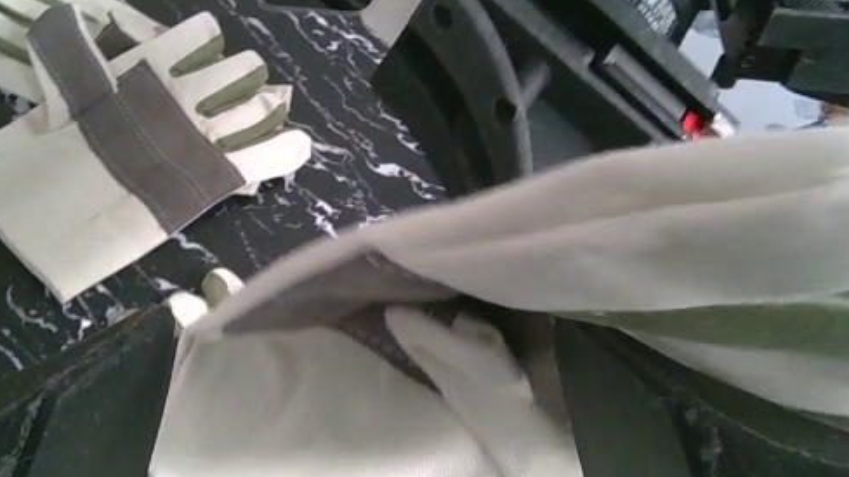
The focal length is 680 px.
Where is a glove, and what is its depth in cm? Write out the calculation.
Pixel: (131, 150)
Opposite edges: (49, 9), (175, 231)
Apparent size = sqrt((175 - 49)^2 + (231 - 9)^2) = 255 px
Actual size: about 17.4 cm
Distance = focal length * actual size / apparent size = 680 * 17.4 / 255 = 46.4 cm
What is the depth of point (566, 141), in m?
0.200
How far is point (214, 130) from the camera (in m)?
0.529
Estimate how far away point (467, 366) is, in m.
0.146
